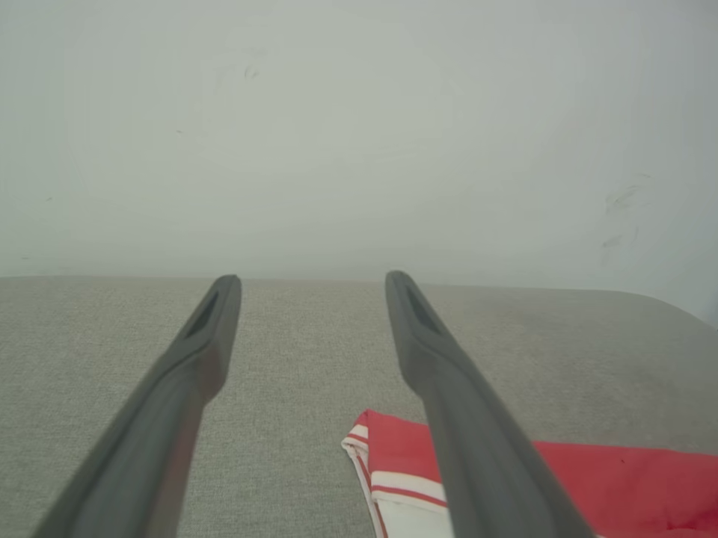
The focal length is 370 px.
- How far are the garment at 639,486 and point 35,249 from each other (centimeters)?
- 83.7 cm or so.
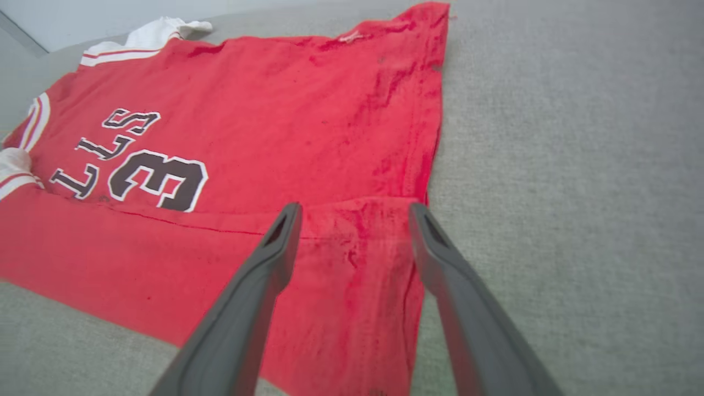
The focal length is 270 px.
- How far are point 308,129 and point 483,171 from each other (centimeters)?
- 11.4 cm or so.
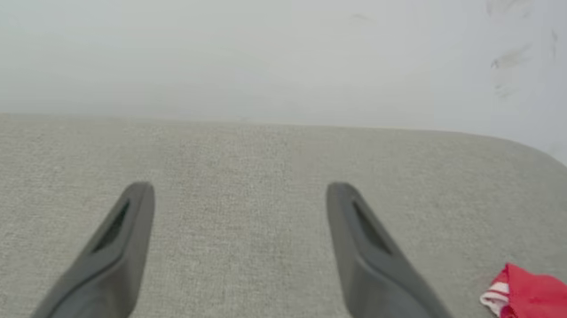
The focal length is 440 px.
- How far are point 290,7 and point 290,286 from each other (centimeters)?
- 41.2 cm or so.
